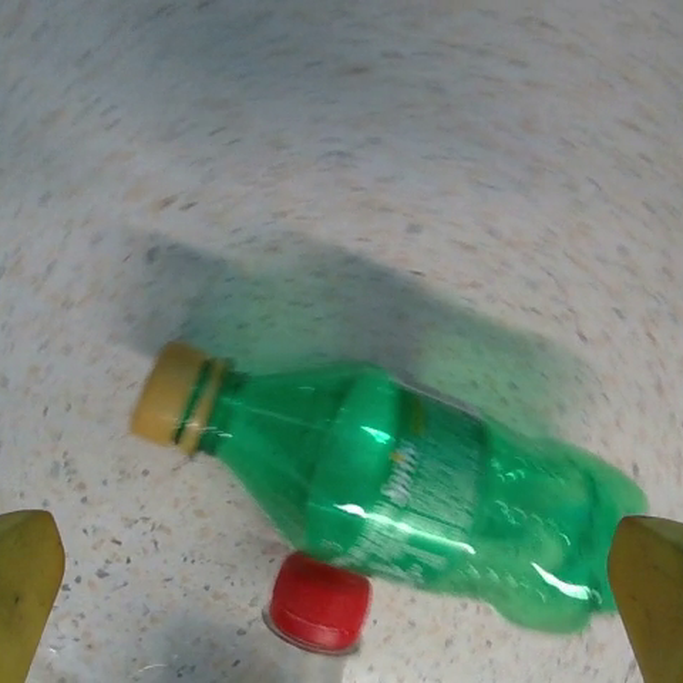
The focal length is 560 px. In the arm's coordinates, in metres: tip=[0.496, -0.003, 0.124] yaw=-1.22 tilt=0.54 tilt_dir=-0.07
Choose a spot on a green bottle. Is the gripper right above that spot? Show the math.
Green bottle: pixel (440, 498)
Spot straight below the gripper: (284, 472)
Gap right in the picture ≈ 0.040 m
Gap up in the picture ≈ -0.006 m
Picture right, in the arm's axes = (cos(yaw), sin(yaw)) = (cos(-1.22), sin(-1.22)) = (0.344, -0.939)
Picture up, in the arm's axes = (-sin(yaw), cos(yaw)) = (0.939, 0.344)
Move = gap right × picture right + gap up × picture up = 0.040 × (0.344, -0.939) + (-0.006) × (0.939, 0.344) = (0.008, -0.040) m
Goal = tip + move = (0.496, -0.003) + (0.008, -0.040) = (0.504, -0.043) m
Length of the move = √(0.008² + (-0.040)²) = 0.041 m
Lined up (within 0.02 m)? 0.041 ≥ 0.02, so no
